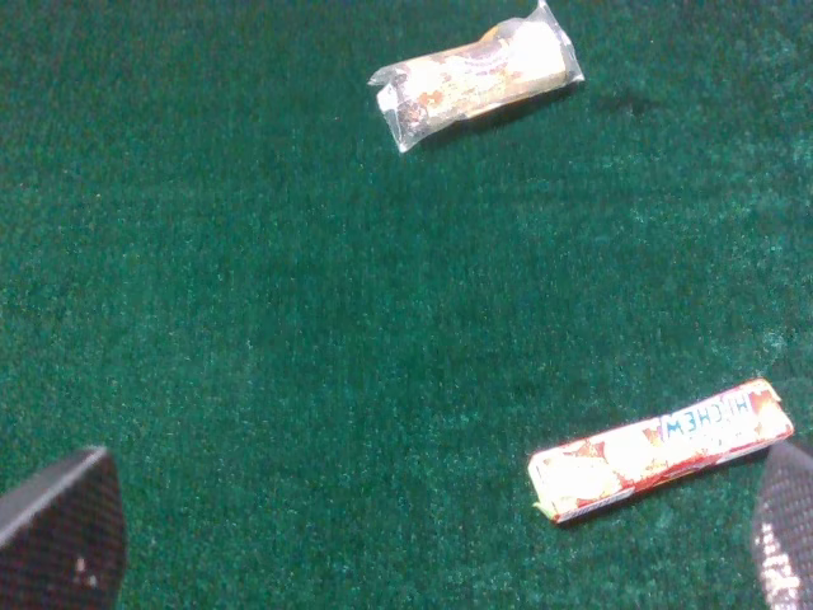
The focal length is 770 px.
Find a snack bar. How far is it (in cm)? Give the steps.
Location: (477, 73)
Opposite edges: (384, 115), (568, 37)
Span in the image = √((568 − 384)² + (115 − 37)²) = 200 px
True span ≈ 13.2 cm
Depth = focal length × true span ÷ span in the image = 770 × 13.2 ÷ 200 = 50.8 cm
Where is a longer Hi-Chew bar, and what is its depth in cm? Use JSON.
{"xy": [661, 447], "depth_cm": 35.8}
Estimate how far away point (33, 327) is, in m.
0.395
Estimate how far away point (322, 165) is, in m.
0.457
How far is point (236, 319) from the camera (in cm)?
40.2
